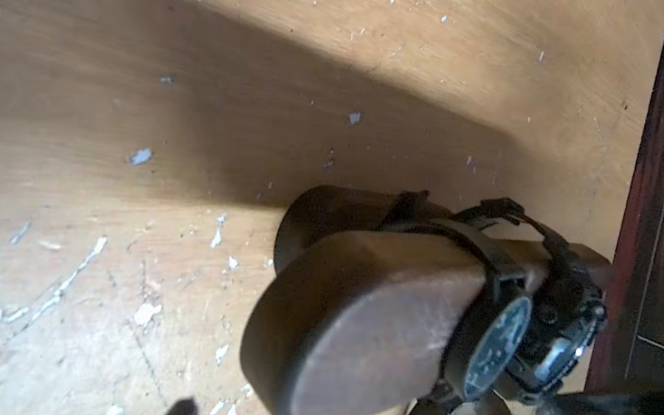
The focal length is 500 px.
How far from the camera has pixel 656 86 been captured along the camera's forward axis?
65.8cm

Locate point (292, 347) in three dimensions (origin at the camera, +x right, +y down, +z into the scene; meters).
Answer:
(-0.009, 0.029, 0.116)

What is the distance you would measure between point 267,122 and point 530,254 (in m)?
0.12

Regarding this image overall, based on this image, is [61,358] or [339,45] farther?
[339,45]

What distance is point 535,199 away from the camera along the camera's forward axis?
0.42 metres

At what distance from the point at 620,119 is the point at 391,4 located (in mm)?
424

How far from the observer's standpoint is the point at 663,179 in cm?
65.3

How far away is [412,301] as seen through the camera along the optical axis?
136mm

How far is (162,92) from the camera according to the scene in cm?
16.2

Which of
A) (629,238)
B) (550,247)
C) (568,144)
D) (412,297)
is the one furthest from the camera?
(629,238)

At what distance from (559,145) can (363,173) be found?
0.860 ft

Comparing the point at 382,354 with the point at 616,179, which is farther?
the point at 616,179

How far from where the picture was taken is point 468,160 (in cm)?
32.0

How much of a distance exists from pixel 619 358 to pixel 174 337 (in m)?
0.68

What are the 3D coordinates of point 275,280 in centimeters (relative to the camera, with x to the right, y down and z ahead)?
(-1.4, 1.6, 12.4)

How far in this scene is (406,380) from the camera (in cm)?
15.1

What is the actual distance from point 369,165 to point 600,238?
1.474 feet

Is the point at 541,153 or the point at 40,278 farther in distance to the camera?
the point at 541,153

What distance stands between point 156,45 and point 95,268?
0.230 feet

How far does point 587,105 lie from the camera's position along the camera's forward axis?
46.1 centimetres

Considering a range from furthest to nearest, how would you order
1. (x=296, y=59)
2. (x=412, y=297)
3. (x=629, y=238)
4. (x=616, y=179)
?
(x=629, y=238), (x=616, y=179), (x=296, y=59), (x=412, y=297)

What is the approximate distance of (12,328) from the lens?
149mm

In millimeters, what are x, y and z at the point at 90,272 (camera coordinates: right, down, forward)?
(-77, 19, 162)
